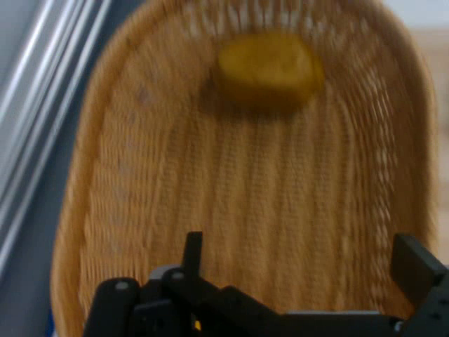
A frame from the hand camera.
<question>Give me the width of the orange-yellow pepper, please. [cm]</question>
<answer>8.7</answer>
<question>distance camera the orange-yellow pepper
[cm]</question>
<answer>34.4</answer>
